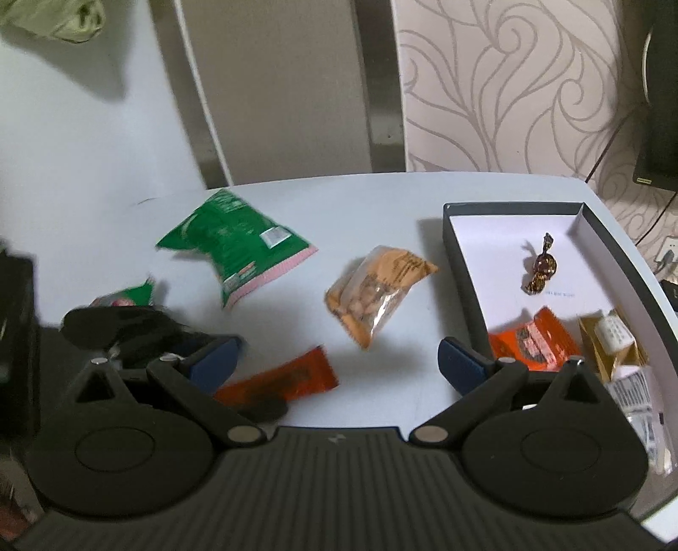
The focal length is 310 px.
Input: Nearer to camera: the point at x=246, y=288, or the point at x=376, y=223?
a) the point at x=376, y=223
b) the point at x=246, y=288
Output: b
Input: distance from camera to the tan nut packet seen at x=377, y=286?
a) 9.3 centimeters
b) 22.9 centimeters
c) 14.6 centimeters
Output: b
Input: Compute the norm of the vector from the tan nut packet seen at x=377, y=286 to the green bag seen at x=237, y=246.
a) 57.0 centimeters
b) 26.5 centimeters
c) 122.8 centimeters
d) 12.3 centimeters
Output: d
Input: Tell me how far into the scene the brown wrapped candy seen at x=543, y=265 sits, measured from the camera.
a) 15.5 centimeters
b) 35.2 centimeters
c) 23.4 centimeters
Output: c
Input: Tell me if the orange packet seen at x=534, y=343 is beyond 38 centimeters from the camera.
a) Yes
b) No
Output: b
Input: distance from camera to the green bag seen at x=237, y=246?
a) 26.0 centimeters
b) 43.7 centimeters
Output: a
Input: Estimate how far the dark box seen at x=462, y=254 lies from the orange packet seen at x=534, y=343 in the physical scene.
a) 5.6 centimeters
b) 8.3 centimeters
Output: b
